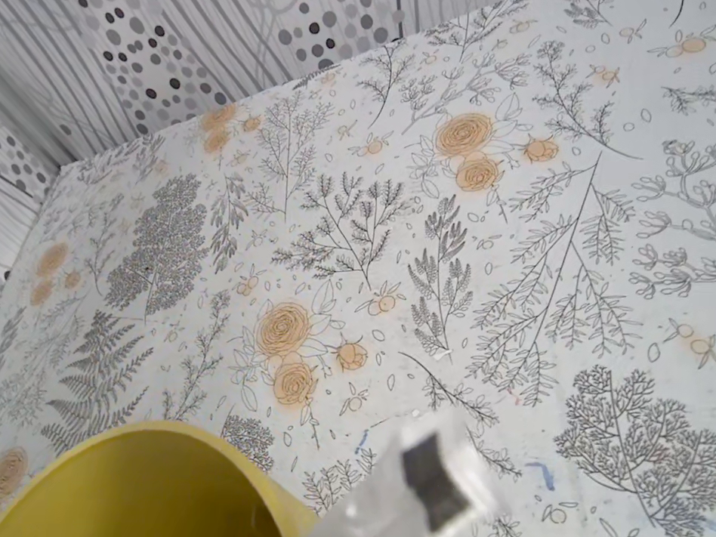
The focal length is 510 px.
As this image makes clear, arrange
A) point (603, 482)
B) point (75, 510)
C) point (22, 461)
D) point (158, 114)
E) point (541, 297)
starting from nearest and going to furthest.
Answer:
point (75, 510) < point (603, 482) < point (541, 297) < point (22, 461) < point (158, 114)

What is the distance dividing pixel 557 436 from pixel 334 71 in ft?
1.169

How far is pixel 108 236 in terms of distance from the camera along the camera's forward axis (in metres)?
0.465

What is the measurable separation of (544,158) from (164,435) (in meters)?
0.297

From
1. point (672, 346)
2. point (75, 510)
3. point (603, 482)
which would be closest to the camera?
point (75, 510)

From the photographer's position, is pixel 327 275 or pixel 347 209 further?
pixel 347 209

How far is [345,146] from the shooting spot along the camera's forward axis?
0.421 meters

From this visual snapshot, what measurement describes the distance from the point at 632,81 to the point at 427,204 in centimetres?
14.4

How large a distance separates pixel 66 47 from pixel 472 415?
54.5 centimetres

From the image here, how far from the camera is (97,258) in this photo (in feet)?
1.475

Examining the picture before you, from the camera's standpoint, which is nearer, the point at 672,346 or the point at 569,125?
the point at 672,346

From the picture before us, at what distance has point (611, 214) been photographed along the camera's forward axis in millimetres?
313

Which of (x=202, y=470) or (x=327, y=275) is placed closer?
(x=202, y=470)

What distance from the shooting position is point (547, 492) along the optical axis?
0.785 feet

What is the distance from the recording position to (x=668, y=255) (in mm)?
289

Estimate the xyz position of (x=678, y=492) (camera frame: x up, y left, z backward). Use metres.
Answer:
(-0.086, -0.127, -0.227)

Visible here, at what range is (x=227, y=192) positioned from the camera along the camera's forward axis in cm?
44.0

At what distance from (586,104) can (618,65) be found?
3.6cm

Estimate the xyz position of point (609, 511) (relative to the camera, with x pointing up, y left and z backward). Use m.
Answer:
(-0.097, -0.103, -0.229)

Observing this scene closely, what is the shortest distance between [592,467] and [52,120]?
64.7cm

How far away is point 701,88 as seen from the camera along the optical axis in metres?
0.345

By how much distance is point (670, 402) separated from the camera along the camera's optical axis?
248mm

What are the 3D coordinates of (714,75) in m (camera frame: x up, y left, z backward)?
(0.105, -0.204, -0.348)
